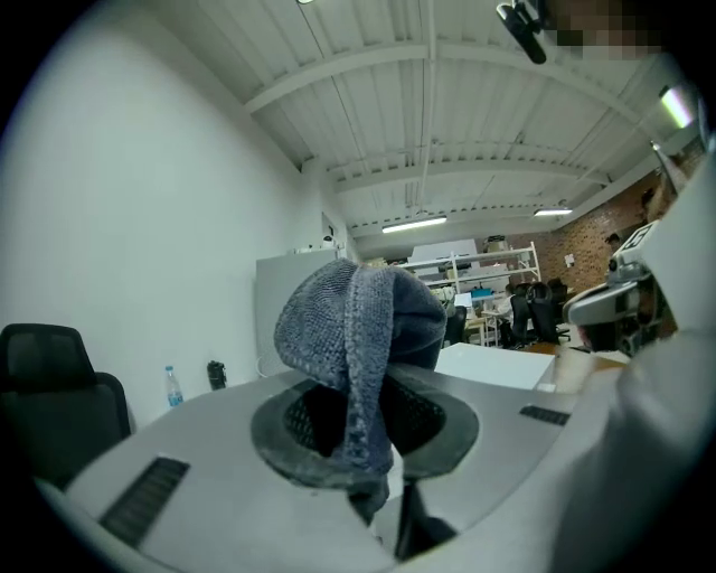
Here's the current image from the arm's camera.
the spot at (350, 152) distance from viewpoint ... 1.73 m
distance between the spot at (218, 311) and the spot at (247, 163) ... 1.03 m
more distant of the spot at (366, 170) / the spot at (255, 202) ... the spot at (366, 170)
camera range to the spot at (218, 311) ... 0.72 m
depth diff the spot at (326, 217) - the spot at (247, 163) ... 0.80 m
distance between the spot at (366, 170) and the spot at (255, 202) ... 1.62 m
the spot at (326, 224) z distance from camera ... 1.74 m
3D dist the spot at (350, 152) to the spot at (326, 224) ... 0.95 m
